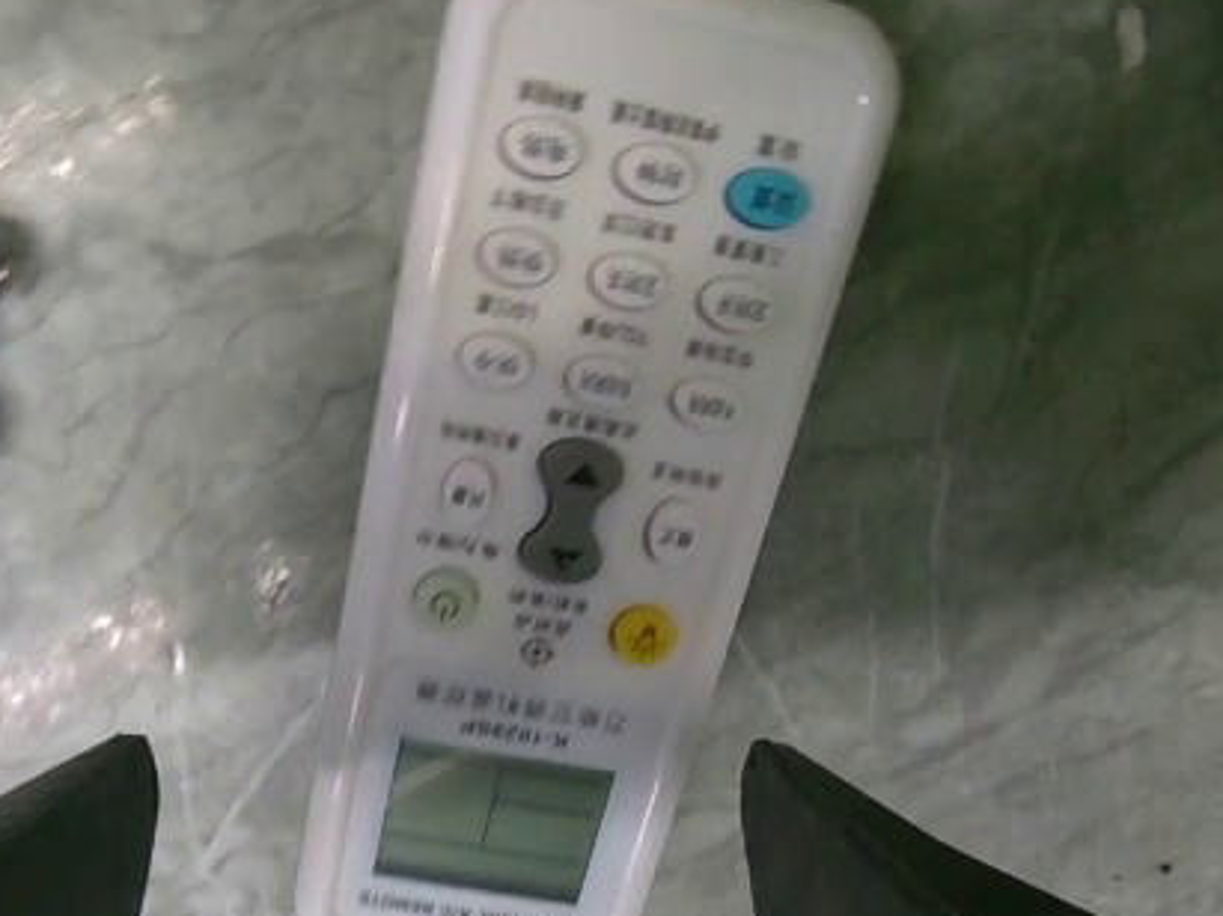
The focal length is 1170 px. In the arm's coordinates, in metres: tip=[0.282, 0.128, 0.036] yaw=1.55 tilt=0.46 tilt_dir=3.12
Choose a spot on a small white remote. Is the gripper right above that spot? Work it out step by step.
Small white remote: pixel (659, 135)
Going straight down, the gripper lands at: (445, 745)
Gap right in the picture ≈ 0.024 m
Gap up in the picture ≈ 0.075 m
Picture right, in the arm's axes = (cos(yaw), sin(yaw)) = (cos(1.55), sin(1.55)) = (0.021, 1.000)
Picture up, in the arm's axes = (-sin(yaw), cos(yaw)) = (-1.000, 0.021)
Move = gap right × picture right + gap up × picture up = 0.024 × (0.021, 1.000) + 0.075 × (-1.000, 0.021) = (-0.074, 0.026) m
Goal = tip + move = (0.282, 0.128) + (-0.074, 0.026) = (0.208, 0.154) m
Distance to move = √((-0.074)² + 0.026²) = 0.078 m
Lined up (within 0.02 m)? 0.078 ≥ 0.02, so no
